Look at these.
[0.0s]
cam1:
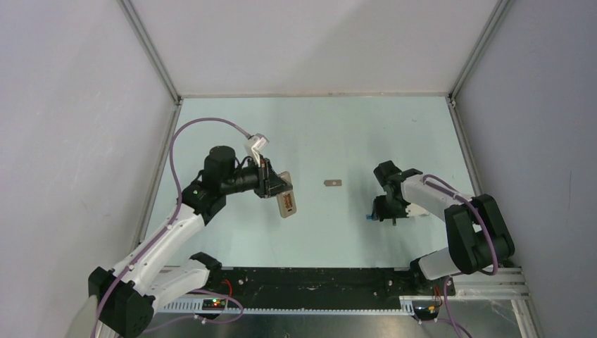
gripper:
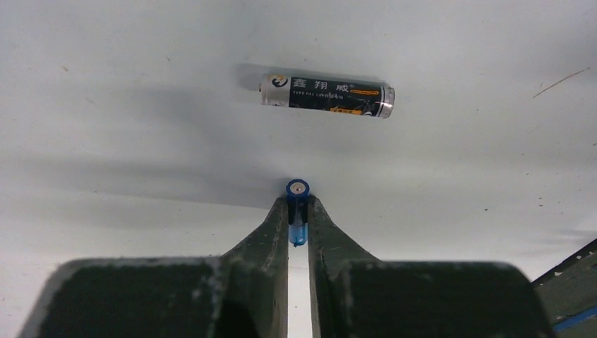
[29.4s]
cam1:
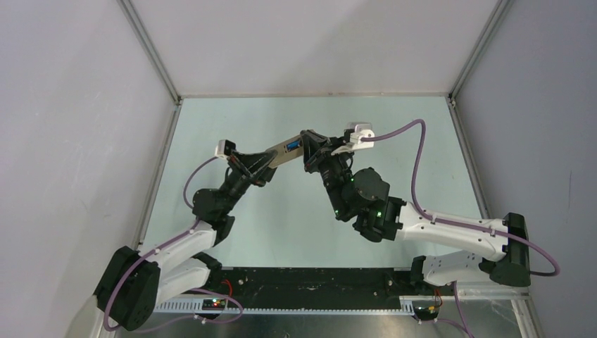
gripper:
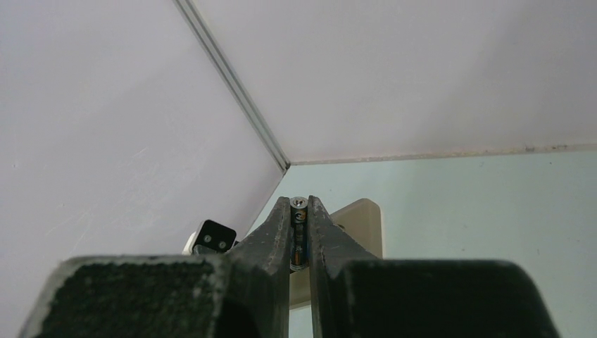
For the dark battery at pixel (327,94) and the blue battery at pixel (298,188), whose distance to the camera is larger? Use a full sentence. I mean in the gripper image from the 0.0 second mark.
For the dark battery at pixel (327,94) versus the blue battery at pixel (298,188), the deeper object is the blue battery.
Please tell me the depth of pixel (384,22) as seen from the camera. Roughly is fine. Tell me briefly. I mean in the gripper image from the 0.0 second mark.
The distance between the lens and pixel (384,22) is 8 centimetres.
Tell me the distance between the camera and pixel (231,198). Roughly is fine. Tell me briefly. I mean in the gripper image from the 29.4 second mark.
The distance from the camera to pixel (231,198) is 86 centimetres.
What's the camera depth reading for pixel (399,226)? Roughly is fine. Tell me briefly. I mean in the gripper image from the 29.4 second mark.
Looking through the camera, pixel (399,226) is about 63 centimetres away.
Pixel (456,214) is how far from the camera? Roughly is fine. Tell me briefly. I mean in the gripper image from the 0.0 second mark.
From the lens, pixel (456,214) is about 15 centimetres away.
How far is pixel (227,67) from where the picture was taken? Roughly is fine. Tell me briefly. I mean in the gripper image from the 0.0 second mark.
The distance between the lens and pixel (227,67) is 10 centimetres.
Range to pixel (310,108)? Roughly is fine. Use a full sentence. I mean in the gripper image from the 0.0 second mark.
The distance between the camera and pixel (310,108) comes out to 10 centimetres.
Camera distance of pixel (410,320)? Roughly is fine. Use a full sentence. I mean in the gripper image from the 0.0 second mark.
Relative to the camera, pixel (410,320) sits at a depth of 3 centimetres.
